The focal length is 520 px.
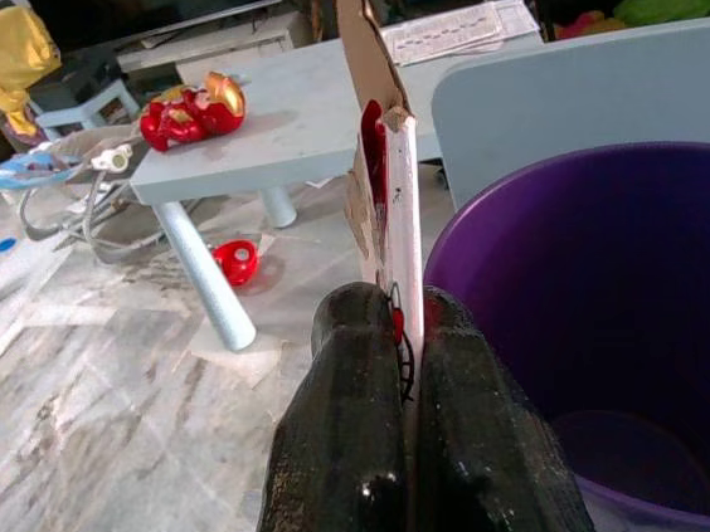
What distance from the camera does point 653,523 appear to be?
20.1 centimetres

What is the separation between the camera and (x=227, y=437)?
3.318 feet

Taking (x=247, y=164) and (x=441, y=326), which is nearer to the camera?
(x=441, y=326)

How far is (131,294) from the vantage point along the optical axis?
1.427 meters

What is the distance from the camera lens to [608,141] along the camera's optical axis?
0.461 metres

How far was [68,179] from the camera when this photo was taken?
1387 millimetres

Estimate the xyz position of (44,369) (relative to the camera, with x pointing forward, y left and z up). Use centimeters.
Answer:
(129.4, 78.5, -26.2)

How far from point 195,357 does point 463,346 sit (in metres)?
1.198

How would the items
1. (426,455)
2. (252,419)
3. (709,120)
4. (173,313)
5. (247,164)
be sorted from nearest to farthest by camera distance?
1. (426,455)
2. (709,120)
3. (247,164)
4. (252,419)
5. (173,313)

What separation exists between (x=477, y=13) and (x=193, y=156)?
620 millimetres

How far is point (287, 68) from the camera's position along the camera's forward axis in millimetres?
1077

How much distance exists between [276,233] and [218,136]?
1.789 ft

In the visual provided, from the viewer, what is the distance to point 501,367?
6.8cm

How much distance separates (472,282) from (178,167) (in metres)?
0.644

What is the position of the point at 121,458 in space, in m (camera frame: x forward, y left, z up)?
(1.041, 0.476, -0.393)

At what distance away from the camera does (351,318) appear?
0.077 metres

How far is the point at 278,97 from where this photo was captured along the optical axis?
978 mm

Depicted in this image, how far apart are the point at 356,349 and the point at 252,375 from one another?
108.6 cm

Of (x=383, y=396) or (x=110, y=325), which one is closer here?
(x=383, y=396)

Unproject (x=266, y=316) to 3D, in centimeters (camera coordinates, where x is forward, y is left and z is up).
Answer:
(122.2, 21.1, -12.0)

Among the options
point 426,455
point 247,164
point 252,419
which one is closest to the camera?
point 426,455

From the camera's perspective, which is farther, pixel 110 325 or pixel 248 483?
pixel 110 325

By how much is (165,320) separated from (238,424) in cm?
42.0
